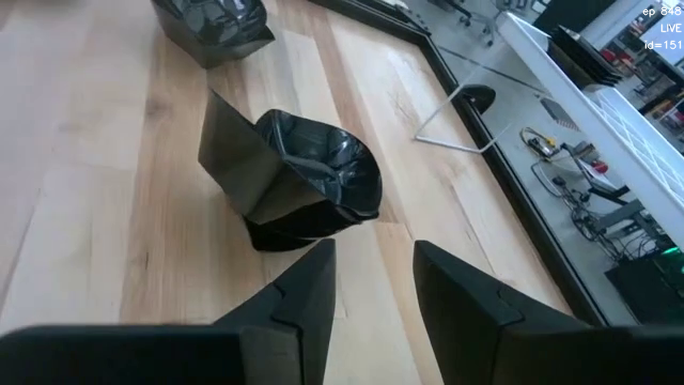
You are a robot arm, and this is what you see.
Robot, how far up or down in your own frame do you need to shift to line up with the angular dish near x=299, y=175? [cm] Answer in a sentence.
The vertical component of the angular dish near x=299, y=175's offset from the gripper axis, in the wrist image, is 0.8 cm up.

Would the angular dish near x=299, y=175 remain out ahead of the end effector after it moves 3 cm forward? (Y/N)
Y

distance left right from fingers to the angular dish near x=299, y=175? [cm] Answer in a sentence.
In the left-right direction, the angular dish near x=299, y=175 is displaced from the claw by 3.0 cm to the left.

